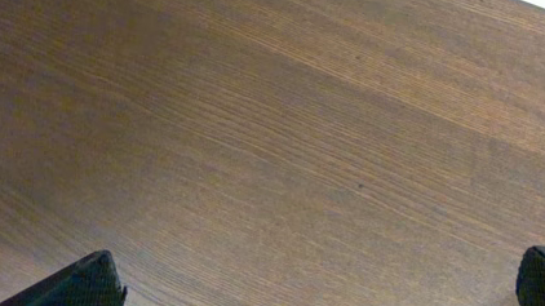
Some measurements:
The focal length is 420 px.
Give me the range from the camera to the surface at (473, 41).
39.9 centimetres

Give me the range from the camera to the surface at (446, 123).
39.5 centimetres

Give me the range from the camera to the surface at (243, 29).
43.7 centimetres

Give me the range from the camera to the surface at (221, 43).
43.8 centimetres

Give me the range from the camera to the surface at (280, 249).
40.6 centimetres

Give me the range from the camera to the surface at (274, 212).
41.1 centimetres

